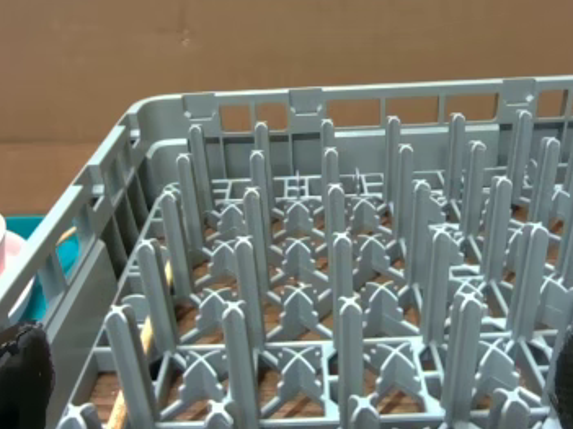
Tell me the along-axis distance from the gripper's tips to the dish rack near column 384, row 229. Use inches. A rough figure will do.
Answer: 12
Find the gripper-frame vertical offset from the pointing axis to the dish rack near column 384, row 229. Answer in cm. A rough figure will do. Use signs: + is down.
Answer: 16
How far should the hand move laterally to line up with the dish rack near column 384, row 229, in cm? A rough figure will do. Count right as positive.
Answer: 6
